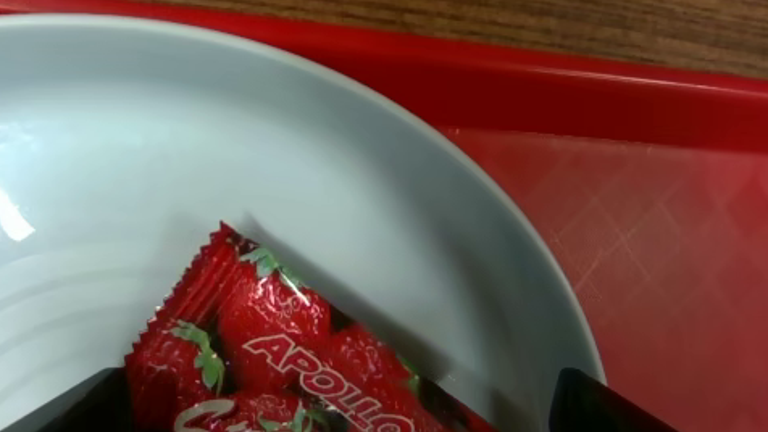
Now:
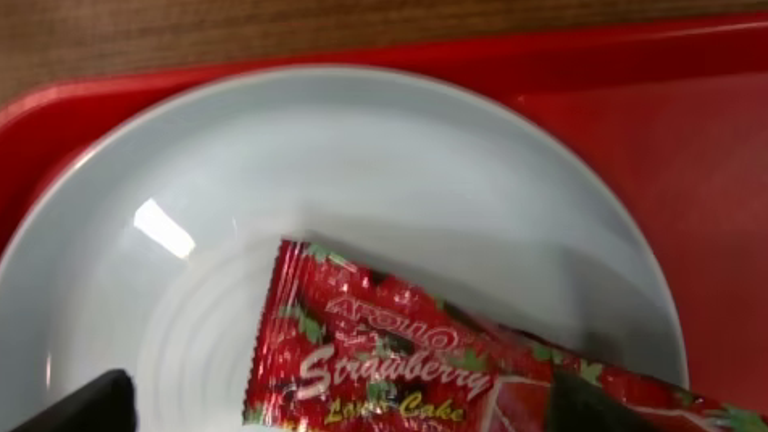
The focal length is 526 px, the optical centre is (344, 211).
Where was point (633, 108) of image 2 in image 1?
[581, 167]
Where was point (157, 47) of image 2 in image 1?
out of view
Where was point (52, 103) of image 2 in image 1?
out of view
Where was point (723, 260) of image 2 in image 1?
[649, 358]
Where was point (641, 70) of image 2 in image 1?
[600, 121]
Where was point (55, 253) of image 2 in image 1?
out of view
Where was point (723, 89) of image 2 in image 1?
[674, 161]
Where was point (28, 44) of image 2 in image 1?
out of view
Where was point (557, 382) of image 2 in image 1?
on the gripper
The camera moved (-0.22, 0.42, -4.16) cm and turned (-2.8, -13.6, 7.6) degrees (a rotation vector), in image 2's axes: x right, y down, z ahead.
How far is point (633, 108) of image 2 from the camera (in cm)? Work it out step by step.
Same point in image 1: (581, 167)
Lens distortion: small
Corrected for the turn = (581, 167) rotated by (2.8, 13.6, -7.6) degrees = (743, 87)
Parallax in x = 743 - 633 = 110 px
Pixels from centre = 743 - 344 = 399 px
Depth = (focal length * move right - pixels from centre * move ahead) / parallax = (526 * (-0.22) - 399 * (-4.16)) / 110 = (-115.72 - (-1659.84)) / 110 = 1544.12 / 110 = 14.0 cm
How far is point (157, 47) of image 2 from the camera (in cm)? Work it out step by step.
Same point in image 1: out of view, so can't triangulate
Depth by eye: about 14.0 cm
